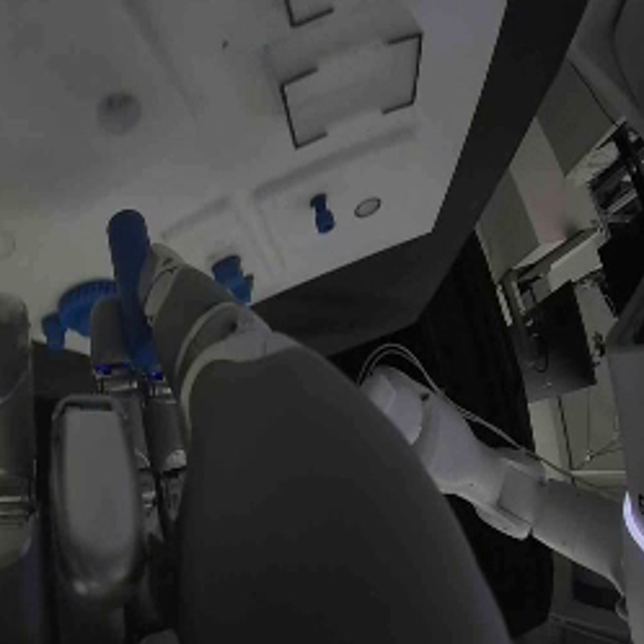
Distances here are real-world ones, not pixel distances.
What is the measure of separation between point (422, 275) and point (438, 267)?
2.5cm

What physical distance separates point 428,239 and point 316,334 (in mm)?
255

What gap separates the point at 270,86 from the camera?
0.537ft

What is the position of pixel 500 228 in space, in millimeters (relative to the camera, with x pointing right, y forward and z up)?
(793, 1487, 349)

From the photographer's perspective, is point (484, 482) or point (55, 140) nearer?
point (55, 140)

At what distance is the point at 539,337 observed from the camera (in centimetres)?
158.0

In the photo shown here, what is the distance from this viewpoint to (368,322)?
2.149 ft

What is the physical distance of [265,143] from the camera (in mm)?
196

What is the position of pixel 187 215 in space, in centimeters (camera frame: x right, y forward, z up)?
(-8.5, 21.7, 5.8)

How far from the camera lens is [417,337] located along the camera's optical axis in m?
1.430

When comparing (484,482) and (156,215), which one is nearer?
(156,215)

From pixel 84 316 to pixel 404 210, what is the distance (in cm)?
28.4

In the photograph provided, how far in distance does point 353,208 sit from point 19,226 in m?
0.233

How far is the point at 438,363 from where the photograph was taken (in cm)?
143.0

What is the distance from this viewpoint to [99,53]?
0.322ft

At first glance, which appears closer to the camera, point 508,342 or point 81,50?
point 81,50

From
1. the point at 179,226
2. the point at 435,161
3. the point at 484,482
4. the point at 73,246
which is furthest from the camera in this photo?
the point at 484,482

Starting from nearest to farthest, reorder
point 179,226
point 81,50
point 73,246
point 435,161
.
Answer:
point 81,50, point 73,246, point 179,226, point 435,161

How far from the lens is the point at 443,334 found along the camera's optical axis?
145.7 cm

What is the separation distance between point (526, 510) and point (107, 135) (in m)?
0.688

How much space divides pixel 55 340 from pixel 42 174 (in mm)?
153

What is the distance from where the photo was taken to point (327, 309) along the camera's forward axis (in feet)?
1.671

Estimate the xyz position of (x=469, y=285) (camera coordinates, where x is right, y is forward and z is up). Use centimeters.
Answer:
(64.8, 151.2, 14.3)
